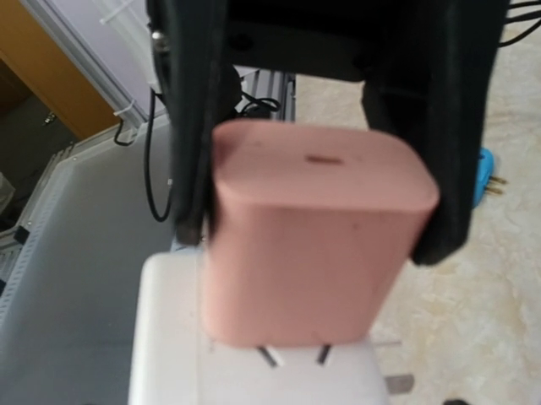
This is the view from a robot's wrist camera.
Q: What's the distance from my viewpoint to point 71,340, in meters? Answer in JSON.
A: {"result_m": 0.508}
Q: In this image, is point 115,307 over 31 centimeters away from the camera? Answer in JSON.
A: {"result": true}
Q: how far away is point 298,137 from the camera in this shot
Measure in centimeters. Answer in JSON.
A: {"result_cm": 8.3}
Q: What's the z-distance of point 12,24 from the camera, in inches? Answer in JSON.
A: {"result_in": 52.9}
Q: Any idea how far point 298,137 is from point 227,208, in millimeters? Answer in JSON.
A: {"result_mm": 24}
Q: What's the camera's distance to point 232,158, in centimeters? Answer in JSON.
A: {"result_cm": 7.4}
